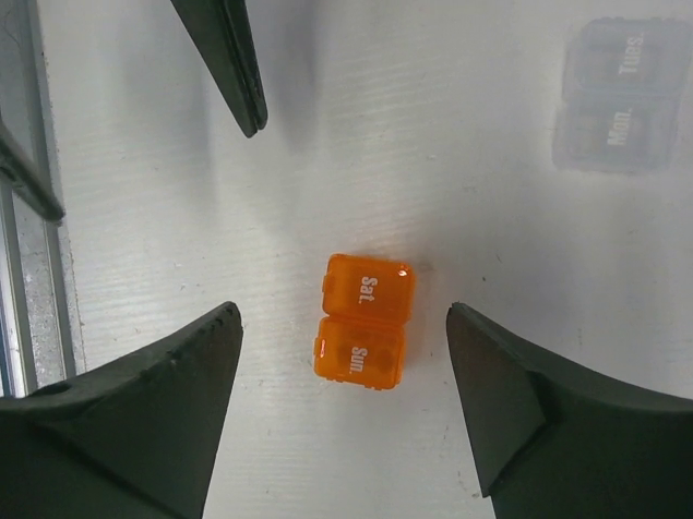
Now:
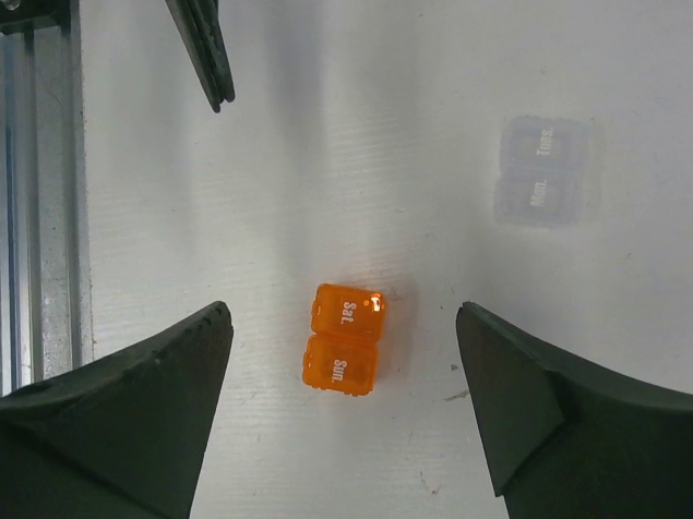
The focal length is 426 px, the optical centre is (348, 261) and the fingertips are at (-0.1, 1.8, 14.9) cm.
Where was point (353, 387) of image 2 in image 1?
[375, 380]
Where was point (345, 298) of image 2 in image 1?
[363, 272]
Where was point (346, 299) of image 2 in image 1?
[365, 273]
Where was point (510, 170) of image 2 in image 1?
[578, 98]
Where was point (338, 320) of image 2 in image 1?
[356, 298]
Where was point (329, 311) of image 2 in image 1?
[344, 288]
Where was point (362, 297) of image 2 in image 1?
[385, 269]
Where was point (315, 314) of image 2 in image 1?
[328, 292]
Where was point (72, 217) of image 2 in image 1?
[45, 184]
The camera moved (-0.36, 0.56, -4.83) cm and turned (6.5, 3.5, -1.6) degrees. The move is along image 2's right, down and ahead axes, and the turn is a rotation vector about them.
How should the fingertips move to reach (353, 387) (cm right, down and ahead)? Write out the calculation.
Match in image 1: (375, 380)
Lens distortion: small
Corrected for the turn = (375, 380) rotated by (-6.5, -3.5, 1.6) degrees = (345, 434)
Shift in y = 434 - 387 = 47 px
Pixels from centre = 434 - 261 = 173 px
Depth = (focal length · move down - pixels from centre · move ahead) / shift = (426 · 0.56 - 173 · (-4.83)) / 47 = (238.56 - (-835.59)) / 47 = 1074.15 / 47 = 22.9 cm
Right of the camera = (x - centre x) · depth / focal length = (353 - 348) · 22.9 / 426 = 0.3 cm
Down from the camera = (y - centre y) · depth / focal length = (387 - 261) · 22.9 / 426 = 6.8 cm
From the fingertips = (right, down, depth) - fingertips = (0.3, 6.8, 22.9) - (-0.1, 1.8, 14.9) = (0.4, 5.0, 8.0) cm
If I closed now, would that point be between the fingertips? no
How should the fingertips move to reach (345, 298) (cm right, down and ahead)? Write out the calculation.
Match in image 1: (363, 272)
Lens distortion: small
Corrected for the turn = (363, 272) rotated by (-6.5, -3.5, 1.6) degrees = (336, 321)
Shift in y = 321 - 298 = 23 px
Pixels from centre = 321 - 261 = 60 px
Depth = (focal length · move down - pixels from centre · move ahead) / shift = (426 · 0.56 - 60 · (-4.83)) / 23 = (238.56 - (-289.8)) / 23 = 528.36 / 23 = 23.0 cm
Right of the camera = (x - centre x) · depth / focal length = (345 - 348) · 23.0 / 426 = -0.2 cm
Down from the camera = (y - centre y) · depth / focal length = (298 - 261) · 23.0 / 426 = 2.0 cm
From the fingertips = (right, down, depth) - fingertips = (-0.2, 2.0, 23.0) - (-0.1, 1.8, 14.9) = (-0.1, 0.2, 8.1) cm
If I closed now, would that point be between the fingertips? no
